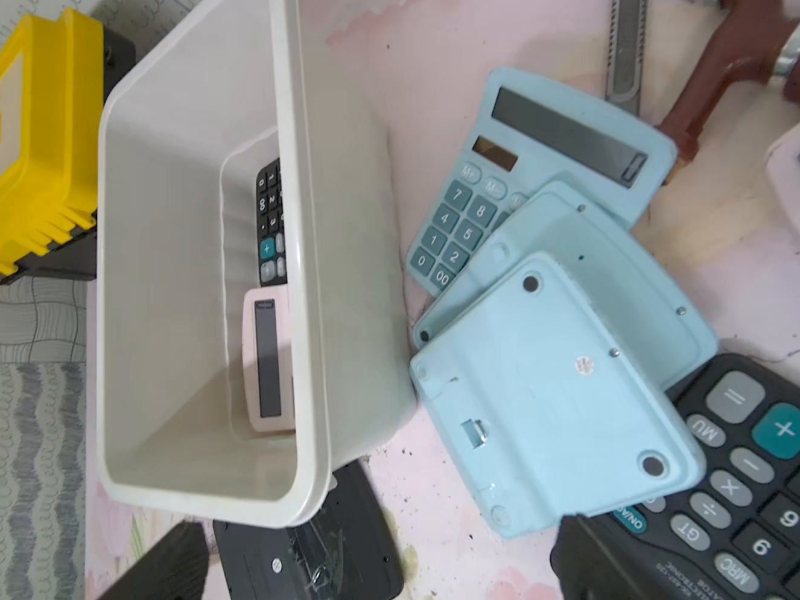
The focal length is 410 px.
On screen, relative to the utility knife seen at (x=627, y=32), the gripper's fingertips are lower.
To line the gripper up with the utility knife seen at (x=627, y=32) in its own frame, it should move 14.9 centimetres right and 11.8 centimetres up.
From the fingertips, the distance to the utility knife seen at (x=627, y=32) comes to 29.6 centimetres.
